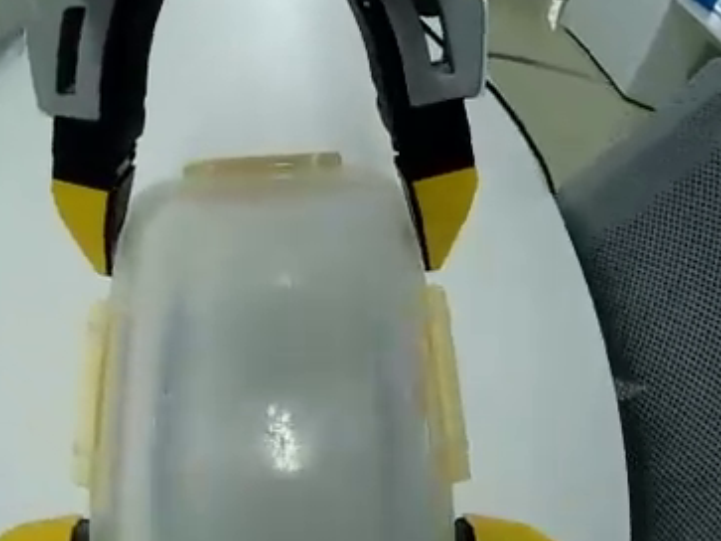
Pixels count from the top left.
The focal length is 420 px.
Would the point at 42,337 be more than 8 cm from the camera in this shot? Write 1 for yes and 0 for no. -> 1
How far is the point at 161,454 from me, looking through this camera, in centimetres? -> Approximately 12.8 cm.
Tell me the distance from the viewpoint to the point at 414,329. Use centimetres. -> It's roughly 16.5 cm from the lens.
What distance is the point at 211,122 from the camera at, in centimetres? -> I'd estimate 27.3 cm.
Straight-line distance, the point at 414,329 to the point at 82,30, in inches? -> The distance is about 6.0 in.
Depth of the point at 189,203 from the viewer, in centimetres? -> 17.3 cm, roughly.
